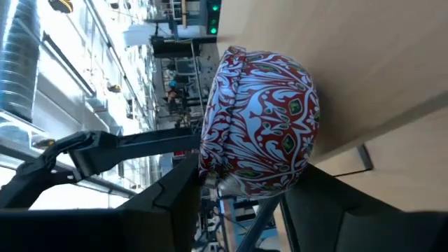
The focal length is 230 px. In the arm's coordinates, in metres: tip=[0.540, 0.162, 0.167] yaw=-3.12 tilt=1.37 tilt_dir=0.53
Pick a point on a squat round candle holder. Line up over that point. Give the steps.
Squat round candle holder: at (260, 126)
Going straight down, the gripper lands at: (303, 151)
Gap right in the picture ≈ 0.009 m, after correcting for the viewing angle (in raw pixels, the point is left of the landing spot)
Gap up in the picture ≈ 0.038 m
Picture right, in the arm's axes = (cos(yaw), sin(yaw)) = (cos(-3.12), sin(-3.12)) = (-1.000, -0.022)
Picture up, in the arm's axes = (-sin(yaw), cos(yaw)) = (0.022, -1.000)
Move = gap right × picture right + gap up × picture up = 0.009 × (-1.000, -0.022) + 0.038 × (0.022, -1.000) = (-0.008, -0.038) m
Target = tip + move = (0.540, 0.162) + (-0.008, -0.038) = (0.532, 0.124) m
Distance to move = √((-0.008)² + (-0.038)²) = 0.039 m
Lined up before moving (within 0.02 m)? 0.039 ≥ 0.02, so no
